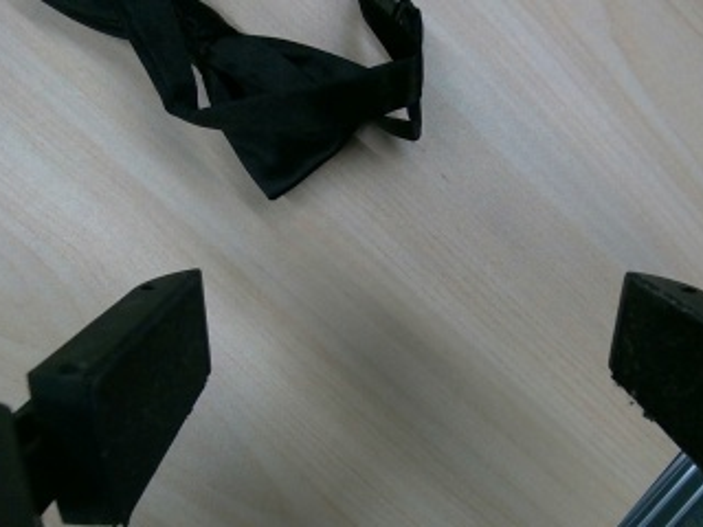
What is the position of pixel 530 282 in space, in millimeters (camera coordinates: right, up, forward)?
(57, -6, 150)

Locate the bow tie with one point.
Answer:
[277,84]

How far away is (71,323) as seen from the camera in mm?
143

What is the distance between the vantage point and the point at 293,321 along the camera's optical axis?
0.481 ft

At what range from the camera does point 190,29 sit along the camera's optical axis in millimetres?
134

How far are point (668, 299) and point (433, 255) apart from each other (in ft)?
0.249

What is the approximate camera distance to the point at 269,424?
5.83 inches

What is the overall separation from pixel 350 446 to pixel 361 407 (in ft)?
0.043

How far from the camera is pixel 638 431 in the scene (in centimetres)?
15.5

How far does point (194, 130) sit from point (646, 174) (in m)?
0.142

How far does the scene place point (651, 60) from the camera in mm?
148

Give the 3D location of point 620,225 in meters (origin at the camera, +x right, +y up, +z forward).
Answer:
(0.087, 0.012, 0.151)

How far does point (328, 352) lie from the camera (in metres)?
0.148

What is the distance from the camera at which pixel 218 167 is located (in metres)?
0.143

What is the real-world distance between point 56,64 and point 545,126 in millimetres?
146
